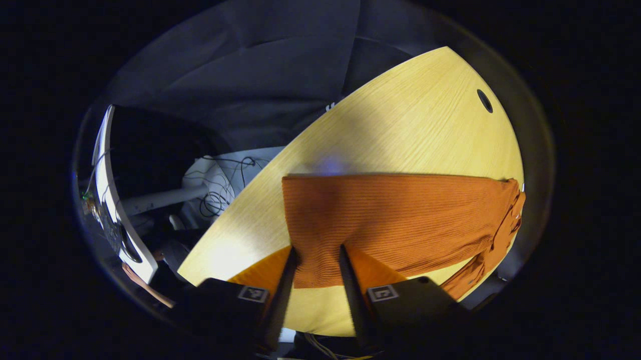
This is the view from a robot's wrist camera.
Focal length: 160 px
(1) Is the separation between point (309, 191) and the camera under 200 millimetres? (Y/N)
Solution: Y.
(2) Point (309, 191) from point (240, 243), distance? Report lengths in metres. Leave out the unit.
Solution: 0.085
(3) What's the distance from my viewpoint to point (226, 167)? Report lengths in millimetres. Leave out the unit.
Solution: 840
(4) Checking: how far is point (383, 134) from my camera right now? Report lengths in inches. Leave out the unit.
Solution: 4.9
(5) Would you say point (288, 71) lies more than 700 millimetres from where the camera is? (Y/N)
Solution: N.
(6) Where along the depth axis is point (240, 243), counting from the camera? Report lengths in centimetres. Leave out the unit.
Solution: 12.4
